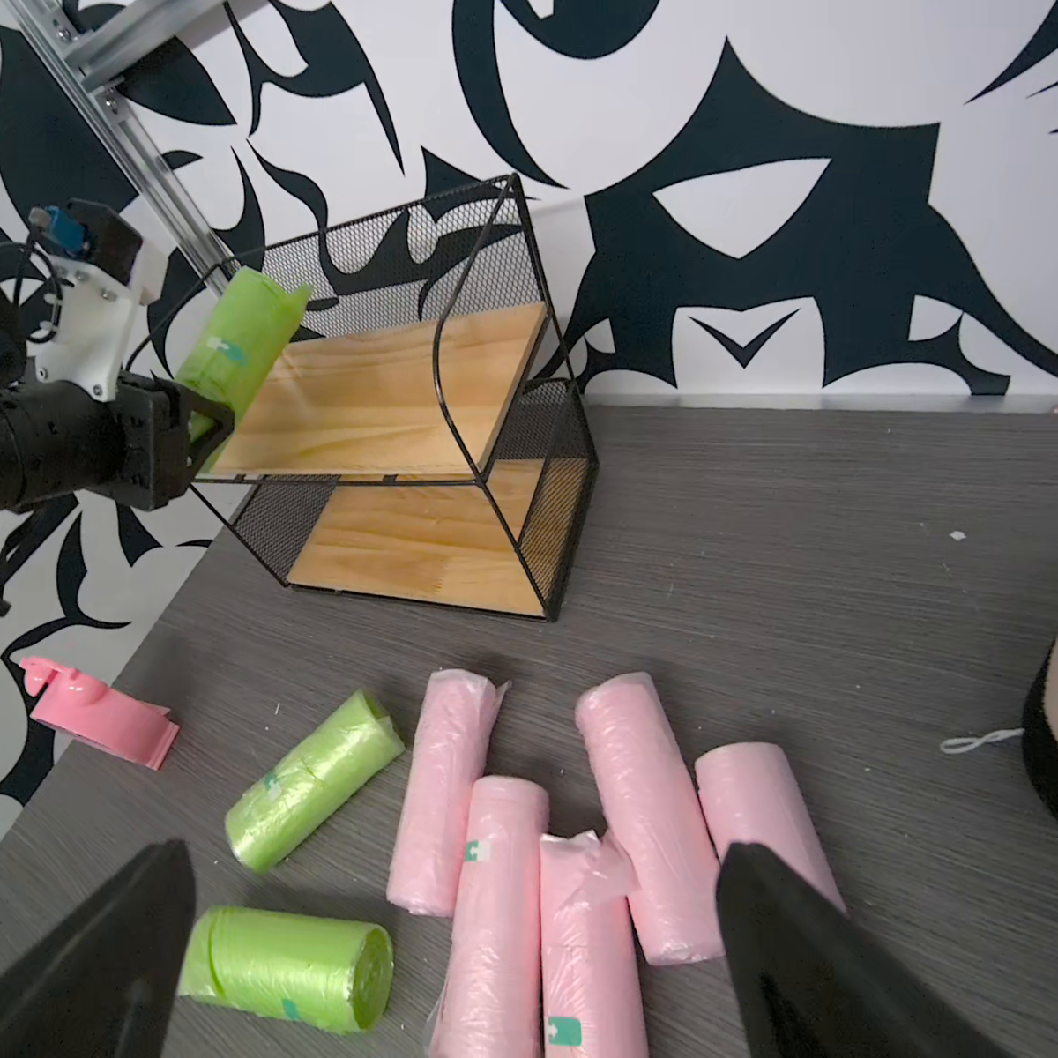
Give me the longest visible dimension of the outermost green roll at [352, 743]. In millimeters, please.
The longest side of the outermost green roll at [352, 743] is approximately 140 mm.
Exceeds 100 mm in width: the labelled pink roll at [646, 787]?
no
Verify: width of the outermost green roll at [352, 743] > 100 mm?
no
